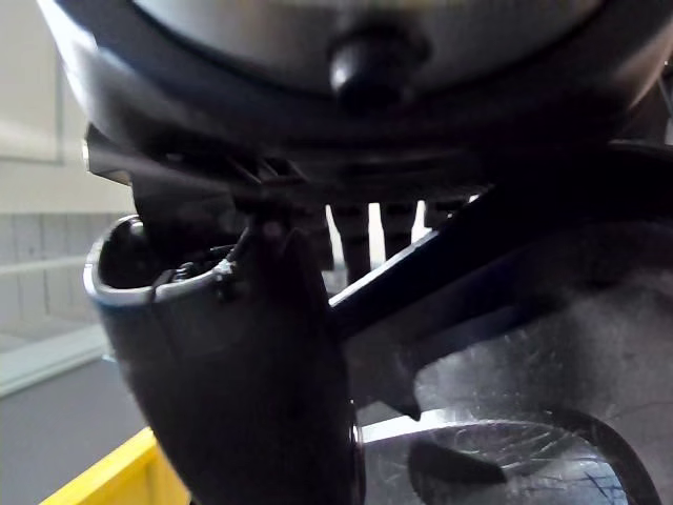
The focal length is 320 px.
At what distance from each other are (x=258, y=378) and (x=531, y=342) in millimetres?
82

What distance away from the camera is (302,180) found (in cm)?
6.7

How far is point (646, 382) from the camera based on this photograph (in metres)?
0.10

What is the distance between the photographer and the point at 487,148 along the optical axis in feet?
0.19

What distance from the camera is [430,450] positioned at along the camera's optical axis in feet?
0.34

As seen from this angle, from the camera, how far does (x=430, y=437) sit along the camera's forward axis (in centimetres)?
10.0

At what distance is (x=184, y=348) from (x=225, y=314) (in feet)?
0.04

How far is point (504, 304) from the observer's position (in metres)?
0.09

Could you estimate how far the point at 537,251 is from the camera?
0.09 metres

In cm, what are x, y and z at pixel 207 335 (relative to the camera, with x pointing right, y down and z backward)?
(-2.6, 1.5, -6.2)

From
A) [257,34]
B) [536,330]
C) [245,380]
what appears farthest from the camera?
[536,330]

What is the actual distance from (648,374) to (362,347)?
0.09 meters

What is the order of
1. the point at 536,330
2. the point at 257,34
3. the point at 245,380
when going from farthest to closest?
the point at 536,330 → the point at 245,380 → the point at 257,34

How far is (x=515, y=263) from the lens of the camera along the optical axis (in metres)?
0.09

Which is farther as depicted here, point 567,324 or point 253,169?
point 567,324

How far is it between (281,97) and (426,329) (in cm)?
7.3

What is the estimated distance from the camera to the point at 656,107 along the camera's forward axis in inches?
2.81

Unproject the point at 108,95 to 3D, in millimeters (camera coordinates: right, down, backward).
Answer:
(-39, -27, -53)

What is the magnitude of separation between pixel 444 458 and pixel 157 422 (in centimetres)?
8.9

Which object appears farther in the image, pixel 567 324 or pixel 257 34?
pixel 567 324

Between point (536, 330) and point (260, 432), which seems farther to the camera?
point (536, 330)

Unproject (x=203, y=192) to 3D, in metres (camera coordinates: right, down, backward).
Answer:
(-0.029, -0.014, -0.067)

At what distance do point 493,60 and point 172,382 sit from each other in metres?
0.08
